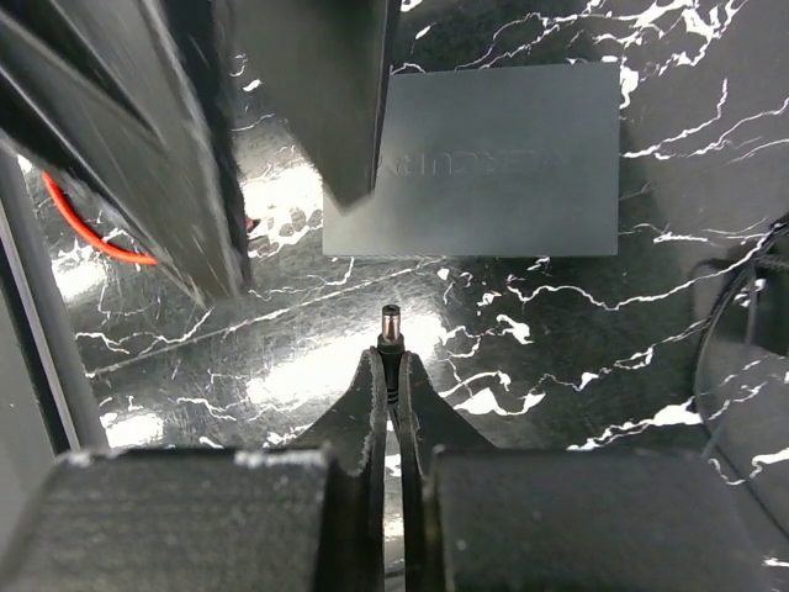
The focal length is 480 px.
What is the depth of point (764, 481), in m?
0.264
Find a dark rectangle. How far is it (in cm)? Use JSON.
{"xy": [499, 165], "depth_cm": 25.6}
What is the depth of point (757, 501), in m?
0.265
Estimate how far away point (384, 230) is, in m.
0.267
